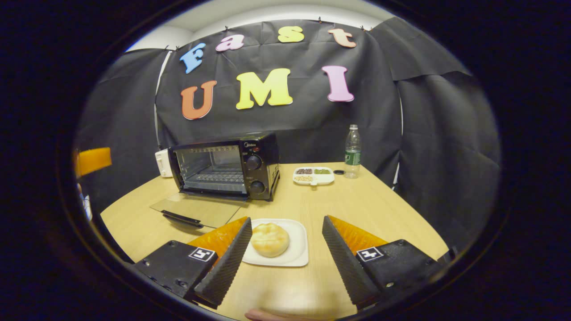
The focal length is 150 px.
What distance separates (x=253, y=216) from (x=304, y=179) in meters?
0.242

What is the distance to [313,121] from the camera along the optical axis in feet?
2.540

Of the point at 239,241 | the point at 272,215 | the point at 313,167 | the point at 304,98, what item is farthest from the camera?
the point at 304,98

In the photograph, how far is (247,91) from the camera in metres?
0.800

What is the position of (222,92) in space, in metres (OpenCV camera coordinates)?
(-0.432, -0.545, 0.803)

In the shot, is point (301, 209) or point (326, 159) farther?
point (326, 159)

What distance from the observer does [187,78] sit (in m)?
0.749

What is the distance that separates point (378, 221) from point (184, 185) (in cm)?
60.0

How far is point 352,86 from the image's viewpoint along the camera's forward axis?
0.683 metres

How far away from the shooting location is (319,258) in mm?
191

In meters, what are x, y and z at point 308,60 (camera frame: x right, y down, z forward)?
(0.148, -0.769, 0.702)

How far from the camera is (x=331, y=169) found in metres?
0.565

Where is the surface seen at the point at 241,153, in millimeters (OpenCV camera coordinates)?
(-110, -27, 345)

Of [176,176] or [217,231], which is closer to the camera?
[217,231]

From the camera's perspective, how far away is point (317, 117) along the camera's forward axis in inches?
30.09

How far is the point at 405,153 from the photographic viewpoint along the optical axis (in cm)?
64.4

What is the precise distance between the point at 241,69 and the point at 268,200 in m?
0.974

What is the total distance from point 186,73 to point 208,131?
70.2 cm

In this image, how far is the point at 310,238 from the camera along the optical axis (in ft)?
0.804

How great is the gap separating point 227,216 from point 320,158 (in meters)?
0.630

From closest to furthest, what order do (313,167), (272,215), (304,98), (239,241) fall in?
(239,241), (272,215), (313,167), (304,98)

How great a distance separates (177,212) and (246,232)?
365mm

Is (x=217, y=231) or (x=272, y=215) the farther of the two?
(x=272, y=215)
